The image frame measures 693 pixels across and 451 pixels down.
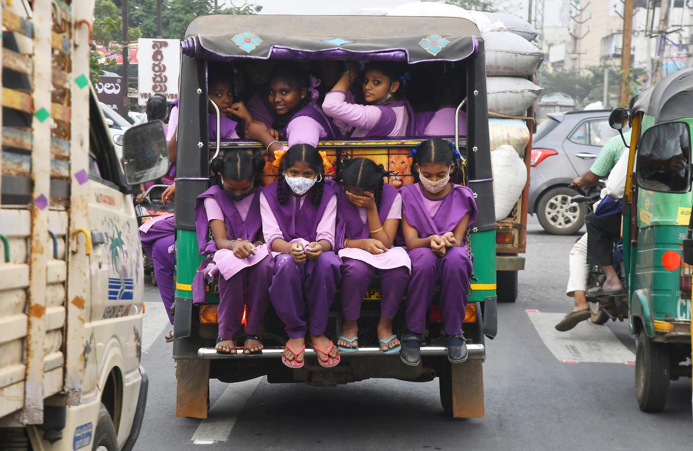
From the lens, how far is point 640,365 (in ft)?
22.1

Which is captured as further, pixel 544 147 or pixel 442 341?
pixel 544 147

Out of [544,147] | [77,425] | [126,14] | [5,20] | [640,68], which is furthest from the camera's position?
[640,68]

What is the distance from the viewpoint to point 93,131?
13.7ft

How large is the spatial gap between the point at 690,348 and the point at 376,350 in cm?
231

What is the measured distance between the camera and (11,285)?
2852 millimetres

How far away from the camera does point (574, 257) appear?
9.11 metres

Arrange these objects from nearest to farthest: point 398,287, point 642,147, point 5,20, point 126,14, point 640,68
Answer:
point 5,20, point 398,287, point 642,147, point 126,14, point 640,68

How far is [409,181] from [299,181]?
903 mm

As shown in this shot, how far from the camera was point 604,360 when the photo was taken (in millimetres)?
8539

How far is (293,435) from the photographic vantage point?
236 inches

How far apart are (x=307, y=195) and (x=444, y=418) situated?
1830mm

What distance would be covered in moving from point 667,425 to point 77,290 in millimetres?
4405

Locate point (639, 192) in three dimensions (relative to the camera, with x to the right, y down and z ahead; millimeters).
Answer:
(2036, -231, 6820)

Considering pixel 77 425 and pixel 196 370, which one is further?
pixel 196 370

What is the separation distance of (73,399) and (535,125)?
8.90 meters

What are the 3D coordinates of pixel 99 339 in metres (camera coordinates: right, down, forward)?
(-0.94, 0.43, 3.74)

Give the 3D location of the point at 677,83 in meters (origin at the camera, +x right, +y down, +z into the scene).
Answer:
(2.22, -0.96, 6.59)

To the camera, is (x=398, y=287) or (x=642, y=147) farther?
(x=642, y=147)

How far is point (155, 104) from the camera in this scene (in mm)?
7965

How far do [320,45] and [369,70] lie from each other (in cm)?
72

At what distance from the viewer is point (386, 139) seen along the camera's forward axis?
6164mm

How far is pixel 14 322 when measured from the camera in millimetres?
2869
